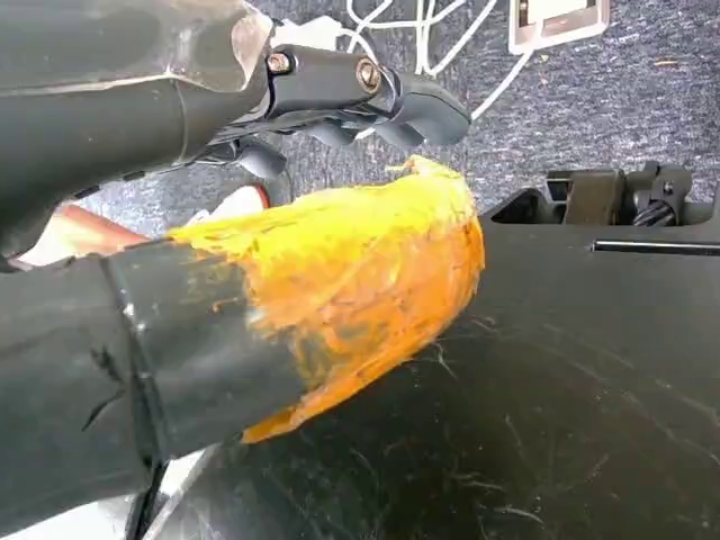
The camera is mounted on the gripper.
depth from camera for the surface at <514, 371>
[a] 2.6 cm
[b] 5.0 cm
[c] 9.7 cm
c
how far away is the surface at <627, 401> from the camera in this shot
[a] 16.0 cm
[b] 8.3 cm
b
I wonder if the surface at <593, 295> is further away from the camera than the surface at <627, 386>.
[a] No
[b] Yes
b
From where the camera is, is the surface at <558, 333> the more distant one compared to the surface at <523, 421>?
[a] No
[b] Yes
b
